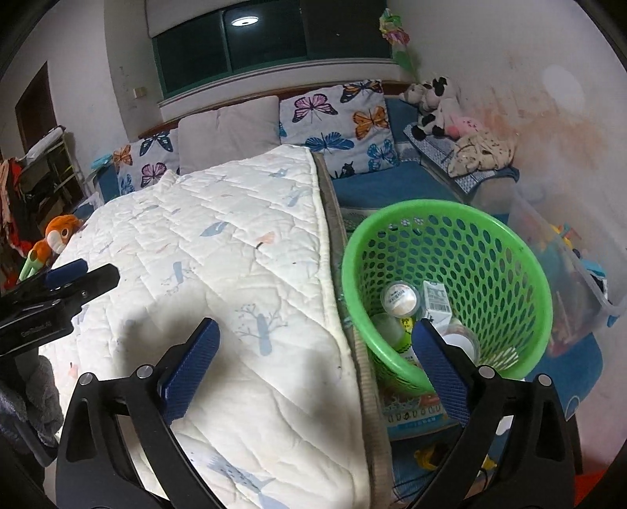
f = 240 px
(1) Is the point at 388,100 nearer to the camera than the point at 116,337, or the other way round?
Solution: point at 116,337
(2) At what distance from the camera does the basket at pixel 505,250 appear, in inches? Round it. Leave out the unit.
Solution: 11
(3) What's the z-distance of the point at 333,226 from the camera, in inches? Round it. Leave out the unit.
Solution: 13
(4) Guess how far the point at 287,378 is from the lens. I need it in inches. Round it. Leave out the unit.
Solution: 7
